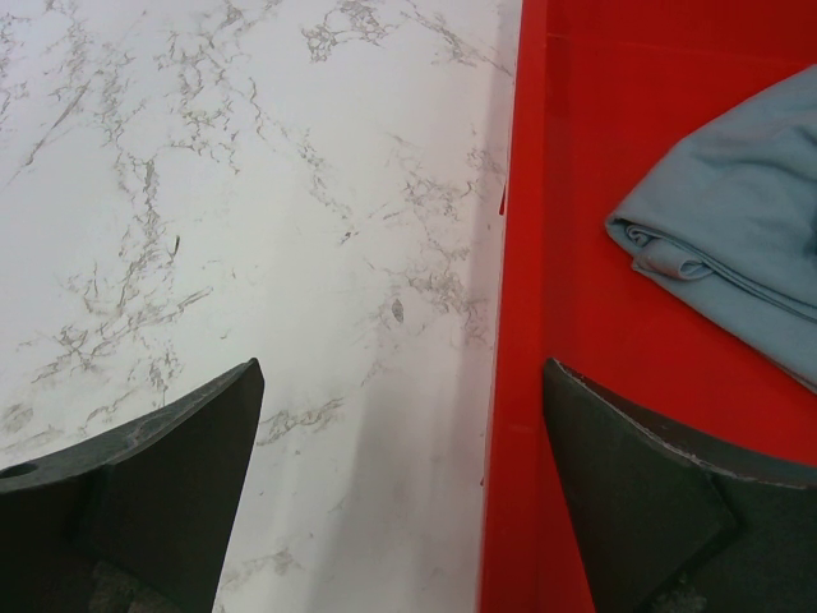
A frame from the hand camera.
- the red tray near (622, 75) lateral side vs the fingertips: right
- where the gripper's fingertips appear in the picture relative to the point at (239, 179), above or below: below
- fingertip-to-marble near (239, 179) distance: 8in
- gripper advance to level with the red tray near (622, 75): 11in
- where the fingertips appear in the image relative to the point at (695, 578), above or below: above
